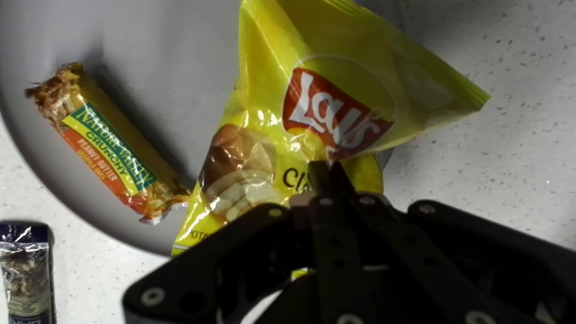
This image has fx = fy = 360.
Q1. what length is the orange Nature Valley bar
Answer in m.
A1. 0.117

Q2. I need to know which is nearer the camera, the bag or the orange Nature Valley bar.
A2. bag

Q3. Tell me if the orange Nature Valley bar would slide into a 0.02 m opening without touching the sides. (Y/N)
A3. N

Q4. How far is it from the orange Nature Valley bar at x=106, y=145 over to the bag at x=261, y=85 in m?
A4. 0.128

